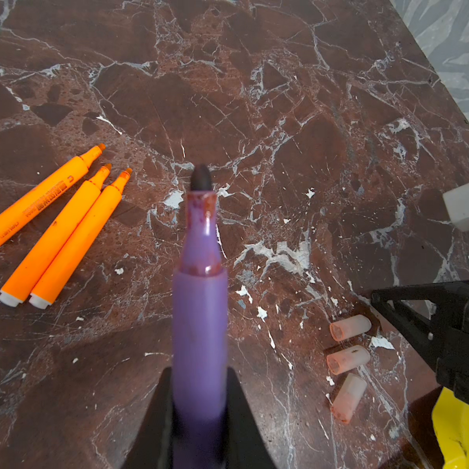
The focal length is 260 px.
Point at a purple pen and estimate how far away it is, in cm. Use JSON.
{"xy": [200, 276], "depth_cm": 6.5}
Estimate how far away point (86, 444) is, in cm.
17.0
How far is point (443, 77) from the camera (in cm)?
53.2
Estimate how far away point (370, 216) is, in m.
0.312
